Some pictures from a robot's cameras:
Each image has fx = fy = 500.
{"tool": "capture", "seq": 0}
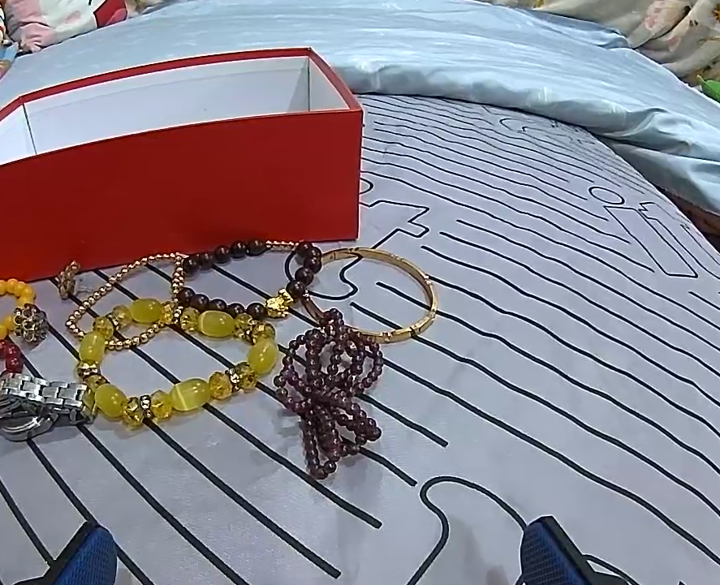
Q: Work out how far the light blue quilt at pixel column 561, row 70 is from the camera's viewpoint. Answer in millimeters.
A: 589
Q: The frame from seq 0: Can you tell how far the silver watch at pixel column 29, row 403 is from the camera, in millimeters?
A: 143
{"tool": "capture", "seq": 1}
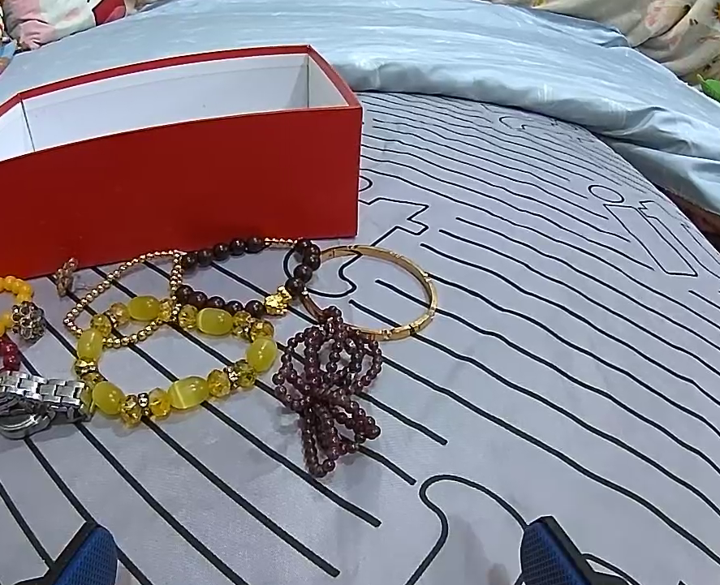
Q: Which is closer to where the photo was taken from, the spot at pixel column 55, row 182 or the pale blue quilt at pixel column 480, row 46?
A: spot at pixel column 55, row 182
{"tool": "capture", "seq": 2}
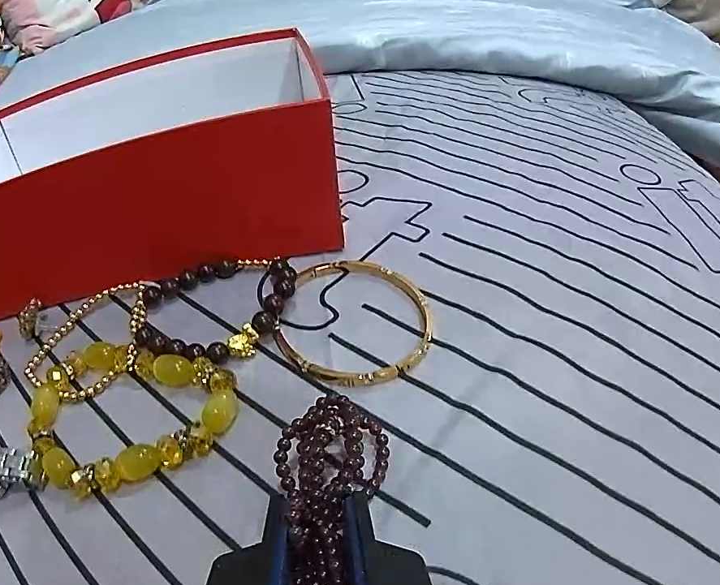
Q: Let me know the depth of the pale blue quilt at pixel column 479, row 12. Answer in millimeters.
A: 548
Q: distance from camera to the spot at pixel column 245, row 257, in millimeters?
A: 205
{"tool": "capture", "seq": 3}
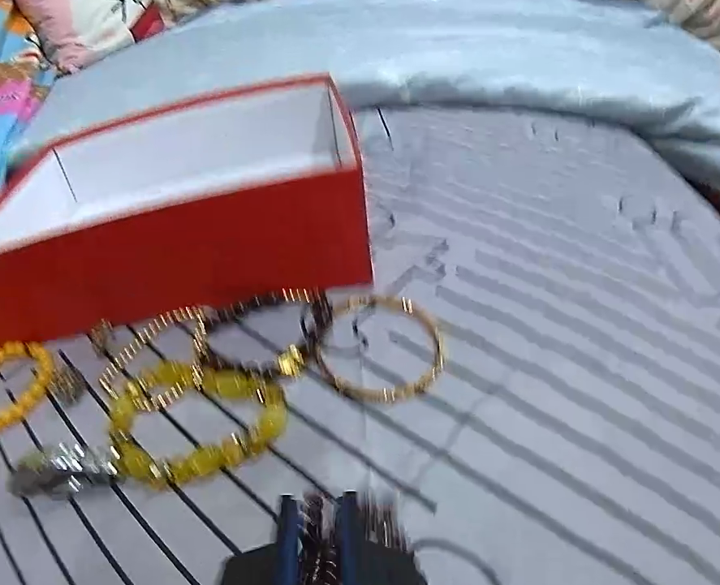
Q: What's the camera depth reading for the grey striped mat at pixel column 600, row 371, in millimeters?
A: 197
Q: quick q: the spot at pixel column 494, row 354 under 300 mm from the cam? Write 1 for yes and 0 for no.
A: 1
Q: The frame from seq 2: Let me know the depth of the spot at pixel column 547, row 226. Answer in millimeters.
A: 220
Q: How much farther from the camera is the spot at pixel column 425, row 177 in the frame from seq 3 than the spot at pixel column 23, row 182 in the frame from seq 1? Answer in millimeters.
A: 157
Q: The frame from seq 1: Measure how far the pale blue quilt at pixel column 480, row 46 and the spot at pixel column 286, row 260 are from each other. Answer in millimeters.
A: 556
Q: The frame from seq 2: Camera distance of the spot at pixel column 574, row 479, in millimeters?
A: 126
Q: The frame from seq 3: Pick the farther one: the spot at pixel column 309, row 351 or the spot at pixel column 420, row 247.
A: spot at pixel column 420, row 247
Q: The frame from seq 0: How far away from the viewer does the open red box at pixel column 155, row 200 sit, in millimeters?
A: 210
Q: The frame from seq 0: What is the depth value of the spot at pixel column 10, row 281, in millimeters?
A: 208
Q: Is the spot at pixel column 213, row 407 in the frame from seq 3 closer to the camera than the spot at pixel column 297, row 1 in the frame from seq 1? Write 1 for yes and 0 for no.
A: 1
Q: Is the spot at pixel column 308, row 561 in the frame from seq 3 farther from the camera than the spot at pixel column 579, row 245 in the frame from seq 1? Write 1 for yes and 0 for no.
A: 0
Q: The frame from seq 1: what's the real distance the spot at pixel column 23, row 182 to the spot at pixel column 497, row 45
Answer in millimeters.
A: 679
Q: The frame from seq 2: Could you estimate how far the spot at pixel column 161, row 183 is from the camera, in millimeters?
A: 175
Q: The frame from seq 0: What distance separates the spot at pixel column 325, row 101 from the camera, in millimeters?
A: 307
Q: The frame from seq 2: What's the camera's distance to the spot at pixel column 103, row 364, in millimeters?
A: 166
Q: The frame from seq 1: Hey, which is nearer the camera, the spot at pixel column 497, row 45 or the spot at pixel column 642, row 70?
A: spot at pixel column 497, row 45
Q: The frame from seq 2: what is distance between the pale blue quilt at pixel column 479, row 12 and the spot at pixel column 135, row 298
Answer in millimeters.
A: 556
